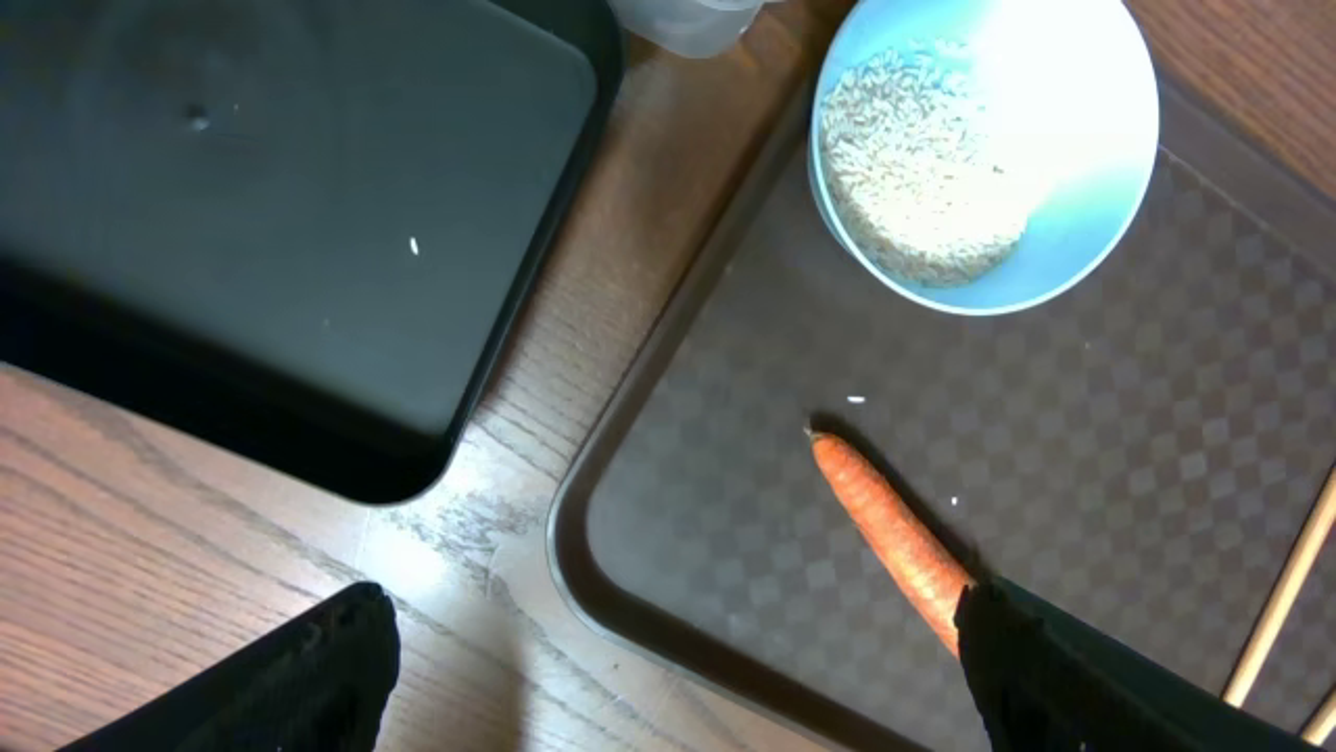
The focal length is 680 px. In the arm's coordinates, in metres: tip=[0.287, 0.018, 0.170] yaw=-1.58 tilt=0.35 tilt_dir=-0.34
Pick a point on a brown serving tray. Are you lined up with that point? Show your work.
Brown serving tray: at (689, 418)
Where the gripper would land: (620, 406)
Error right in the image ~ 0.028 m
Error up in the image ~ -0.006 m
Image right, in the arm's axes = (cos(yaw), sin(yaw)) = (cos(-1.58), sin(-1.58)) = (-0.009, -1.000)
Image up, in the arm's axes = (-sin(yaw), cos(yaw)) = (1.000, -0.009)
Move = error right * image right + error up * image up = 0.028 * (-0.009, -1.000) + (-0.006) * (1.000, -0.009) = (-0.006, -0.028) m
New position = tip + move = (0.287, 0.018) + (-0.006, -0.028) = (0.281, -0.010) m
Distance to move = sqrt((-0.006)**2 + (-0.028)**2) = 0.029 m
Lined up (within 0.02 m)? 0.029 >= 0.02, so no
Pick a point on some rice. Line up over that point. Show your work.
Rice: at (917, 178)
Where the gripper would land: (620, 406)
Error right in the image ~ 0.109 m
Error up in the image ~ 0.089 m
Image right, in the arm's axes = (cos(yaw), sin(yaw)) = (cos(-1.58), sin(-1.58)) = (-0.009, -1.000)
Image up, in the arm's axes = (-sin(yaw), cos(yaw)) = (1.000, -0.009)
Move = error right * image right + error up * image up = 0.109 * (-0.009, -1.000) + 0.089 * (1.000, -0.009) = (0.088, -0.110) m
New position = tip + move = (0.287, 0.018) + (0.088, -0.110) = (0.375, -0.092) m
Distance to move = sqrt(0.088**2 + (-0.110)**2) = 0.141 m
Lined up before the move (within 0.02 m)? 0.141 >= 0.02, so no
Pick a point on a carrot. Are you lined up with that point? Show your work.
Carrot: at (888, 531)
Where the gripper would land: (620, 406)
Error right in the image ~ 0.104 m
Error up in the image ~ -0.048 m
Image right, in the arm's axes = (cos(yaw), sin(yaw)) = (cos(-1.58), sin(-1.58)) = (-0.009, -1.000)
Image up, in the arm's axes = (-sin(yaw), cos(yaw)) = (1.000, -0.009)
Move = error right * image right + error up * image up = 0.104 * (-0.009, -1.000) + (-0.048) * (1.000, -0.009) = (-0.049, -0.104) m
New position = tip + move = (0.287, 0.018) + (-0.049, -0.104) = (0.238, -0.086) m
Distance to move = sqrt((-0.049)**2 + (-0.104)**2) = 0.115 m
Lined up (within 0.02 m)? 0.115 >= 0.02, so no
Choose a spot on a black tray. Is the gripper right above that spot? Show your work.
Black tray: at (249, 209)
Where the gripper would land: (620, 406)
Error right in the image ~ -0.138 m
Error up in the image ~ 0.074 m
Image right, in the arm's axes = (cos(yaw), sin(yaw)) = (cos(-1.58), sin(-1.58)) = (-0.009, -1.000)
Image up, in the arm's axes = (-sin(yaw), cos(yaw)) = (1.000, -0.009)
Move = error right * image right + error up * image up = -0.138 * (-0.009, -1.000) + 0.074 * (1.000, -0.009) = (0.075, 0.137) m
New position = tip + move = (0.287, 0.018) + (0.075, 0.137) = (0.362, 0.155) m
Distance to move = sqrt(0.075**2 + 0.137**2) = 0.156 m
Lined up (within 0.02 m)? 0.156 >= 0.02, so no
